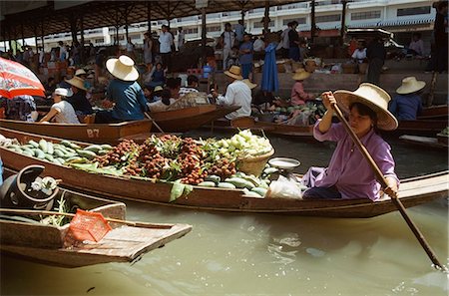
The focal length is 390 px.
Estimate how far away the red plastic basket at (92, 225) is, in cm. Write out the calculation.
Edge pixels: (68, 228), (111, 228)
Physical size ≈ 32.1 cm
Size in the image = 111 - 68 = 43 px
Depth = focal length · physical size / size in the image = 390 · 32.1 / 43 = 291.1 cm
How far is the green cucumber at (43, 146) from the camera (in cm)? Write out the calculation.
Edge pixels: (42, 139), (46, 152)
Physical size ≈ 20.9 cm
Size in the image = √((46 - 42)² + (152 - 139)²) = 14 px
Depth = focal length · physical size / size in the image = 390 · 20.9 / 14 = 582.2 cm
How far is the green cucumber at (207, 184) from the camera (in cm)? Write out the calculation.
Edge pixels: (198, 184), (215, 185)
Physical size ≈ 19.6 cm
Size in the image = √((215 - 198)² + (185 - 184)²) = 17 px
Depth = focal length · physical size / size in the image = 390 · 19.6 / 17 = 449.6 cm
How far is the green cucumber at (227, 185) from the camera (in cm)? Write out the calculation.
Edge pixels: (217, 185), (235, 187)
Physical size ≈ 21.0 cm
Size in the image = √((235 - 217)² + (187 - 185)²) = 18 px
Depth = focal length · physical size / size in the image = 390 · 21.0 / 18 = 455.0 cm
